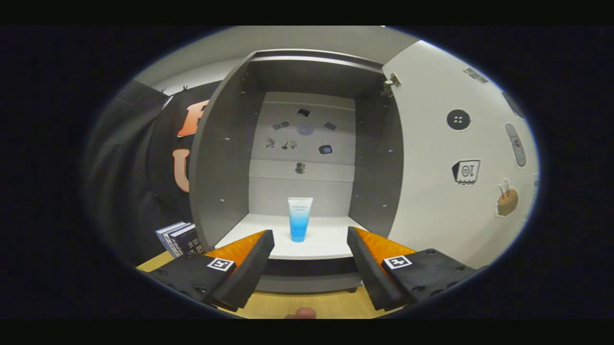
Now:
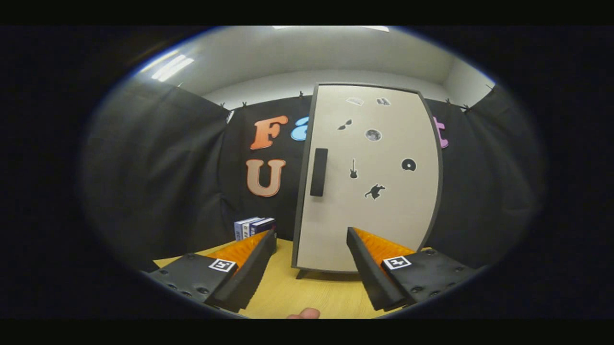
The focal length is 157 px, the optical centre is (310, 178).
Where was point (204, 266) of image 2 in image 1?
on the gripper
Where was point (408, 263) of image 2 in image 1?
on the gripper
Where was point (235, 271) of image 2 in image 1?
on the gripper
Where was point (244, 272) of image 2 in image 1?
on the gripper
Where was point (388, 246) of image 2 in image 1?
on the gripper
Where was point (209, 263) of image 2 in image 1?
on the gripper
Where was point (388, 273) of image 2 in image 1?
on the gripper
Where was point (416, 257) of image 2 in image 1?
on the gripper
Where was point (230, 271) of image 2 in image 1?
on the gripper
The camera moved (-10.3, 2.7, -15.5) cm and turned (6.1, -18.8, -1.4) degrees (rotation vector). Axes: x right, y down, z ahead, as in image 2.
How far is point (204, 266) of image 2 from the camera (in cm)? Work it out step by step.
Same point in image 1: it moves with the camera, so can't triangulate
Estimated depth ≈ 6.2 cm
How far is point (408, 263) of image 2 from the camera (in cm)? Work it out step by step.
Same point in image 1: it moves with the camera, so can't triangulate
Estimated depth ≈ 6.7 cm
